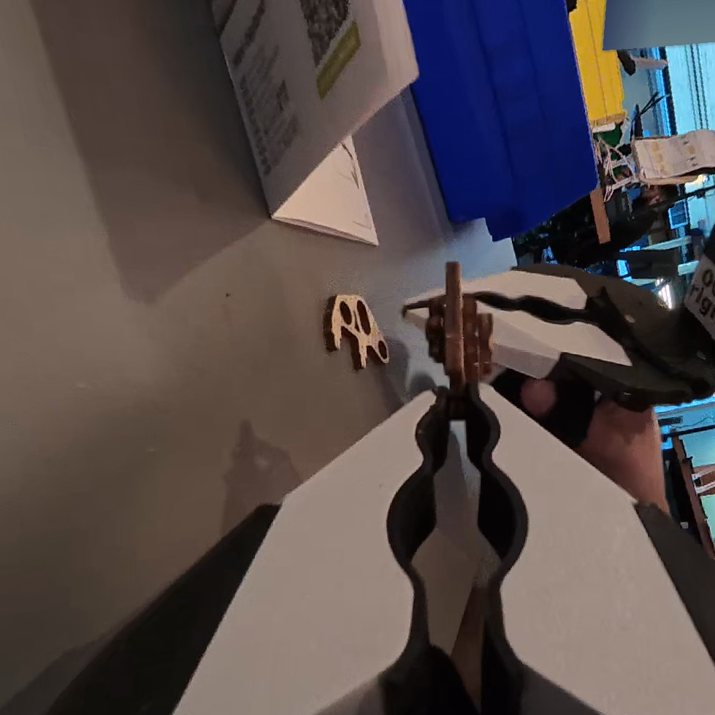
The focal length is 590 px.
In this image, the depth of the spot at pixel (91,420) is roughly 5.0 in.
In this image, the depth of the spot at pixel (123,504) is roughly 5.0 in.
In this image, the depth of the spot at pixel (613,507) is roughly 3.4 in.
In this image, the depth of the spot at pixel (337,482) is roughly 4.0 in.
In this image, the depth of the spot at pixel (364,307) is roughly 10.0 in.
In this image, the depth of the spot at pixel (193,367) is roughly 6.2 in.
